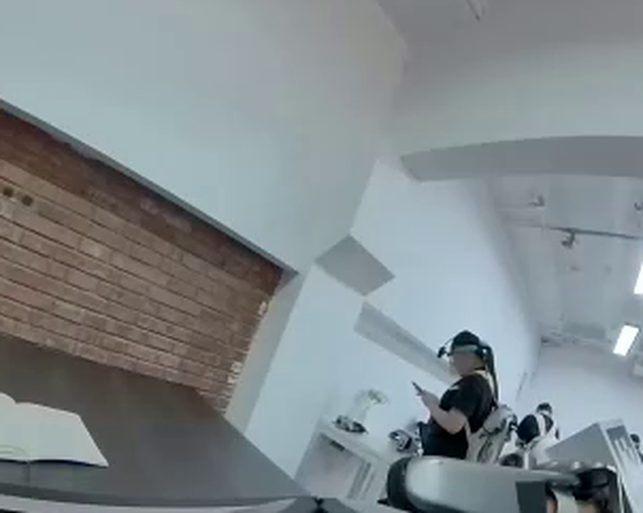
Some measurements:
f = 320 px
camera to point (252, 254) distance pls
(in m) -> About 1.43 m.
Is the distance from the camera to point (520, 296) smaller than the distance from the camera to point (103, 365)? -> No.
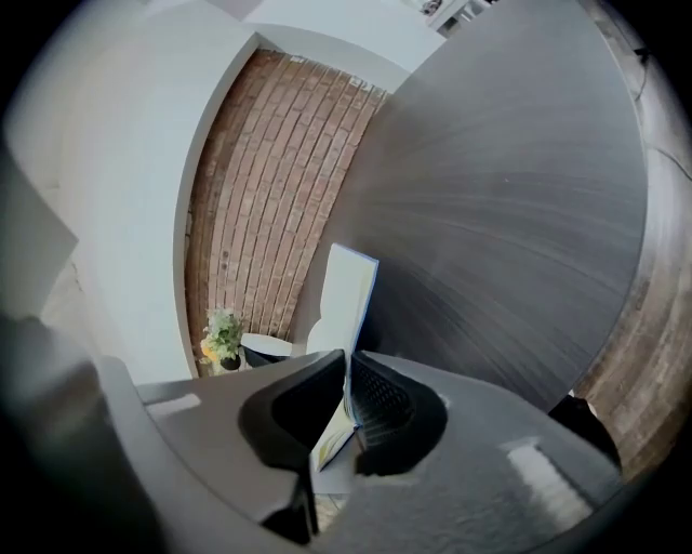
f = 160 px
camera to point (475, 236) distance pls
(in m) -> About 0.08 m.
Is the distance from the camera to point (245, 366) smaller than the distance from the camera to point (228, 167)? -> No.
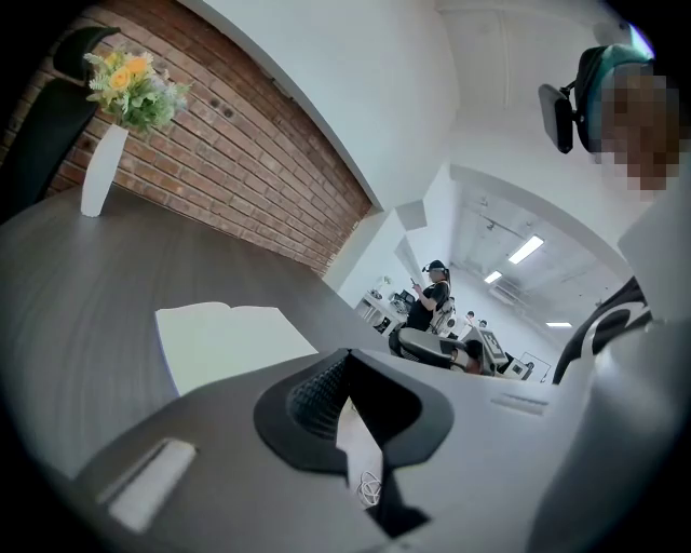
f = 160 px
camera to the notebook at (232, 339) distance pls
(in m) -> About 0.23 m.
Is the distance from the camera to point (276, 341) smaller than the distance from the camera to point (495, 220)? -> Yes.
